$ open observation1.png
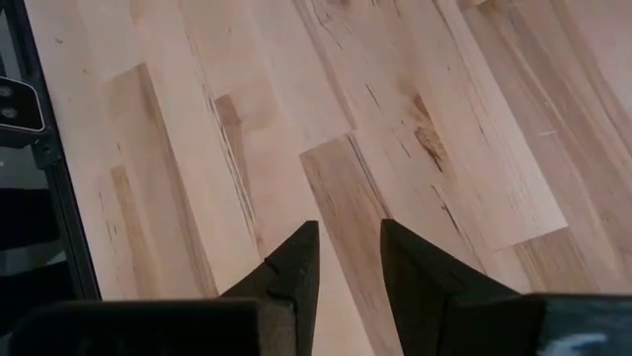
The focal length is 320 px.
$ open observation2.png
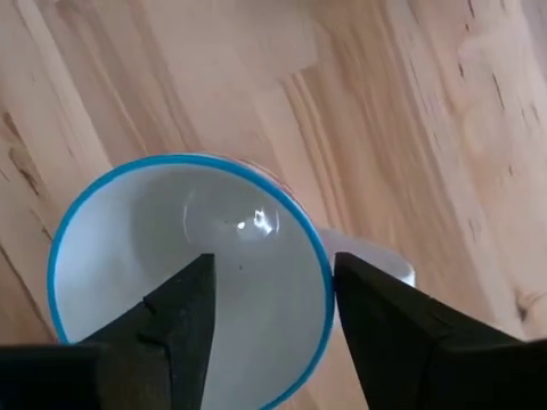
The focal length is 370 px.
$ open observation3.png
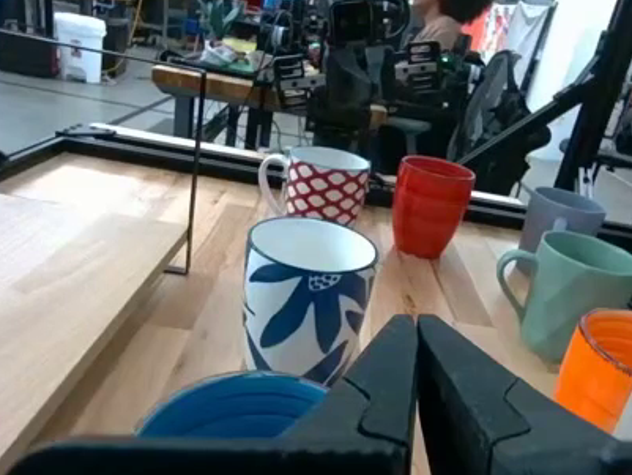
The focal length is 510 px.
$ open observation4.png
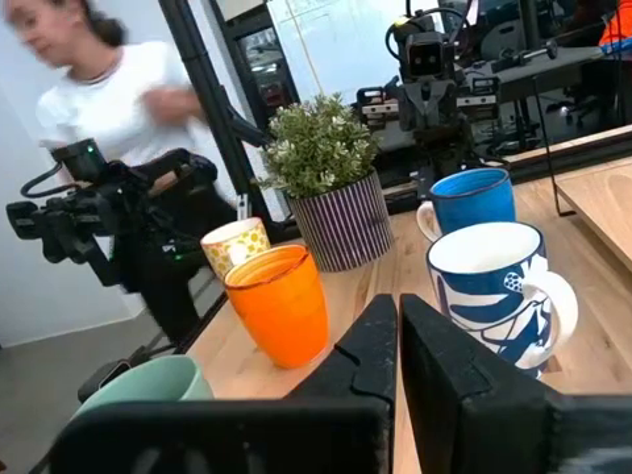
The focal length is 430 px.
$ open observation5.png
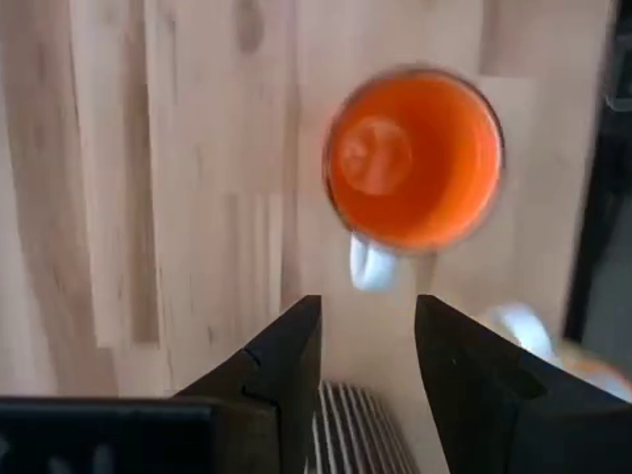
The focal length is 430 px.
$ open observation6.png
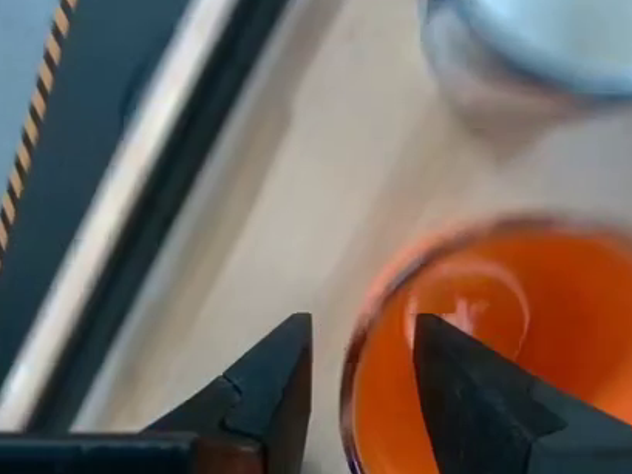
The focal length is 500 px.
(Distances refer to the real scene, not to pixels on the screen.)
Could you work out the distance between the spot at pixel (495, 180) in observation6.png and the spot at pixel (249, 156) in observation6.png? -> About 10.9 cm
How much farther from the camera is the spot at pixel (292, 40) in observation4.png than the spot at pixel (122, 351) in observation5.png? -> 257.5 cm
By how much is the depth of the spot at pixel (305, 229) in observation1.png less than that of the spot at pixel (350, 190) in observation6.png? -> 11.6 cm
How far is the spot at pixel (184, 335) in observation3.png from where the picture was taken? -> About 39.7 cm
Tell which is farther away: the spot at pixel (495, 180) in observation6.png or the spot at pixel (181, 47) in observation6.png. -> The spot at pixel (181, 47) in observation6.png
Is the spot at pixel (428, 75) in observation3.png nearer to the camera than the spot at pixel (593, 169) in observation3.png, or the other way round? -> The spot at pixel (428, 75) in observation3.png
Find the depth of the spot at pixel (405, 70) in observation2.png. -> About 19.2 cm
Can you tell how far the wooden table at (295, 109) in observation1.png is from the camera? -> About 22.1 cm
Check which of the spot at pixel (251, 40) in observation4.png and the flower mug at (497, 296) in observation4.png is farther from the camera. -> The spot at pixel (251, 40) in observation4.png
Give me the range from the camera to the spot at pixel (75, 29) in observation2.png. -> About 19.2 cm
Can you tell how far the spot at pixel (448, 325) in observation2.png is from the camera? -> About 6.7 cm
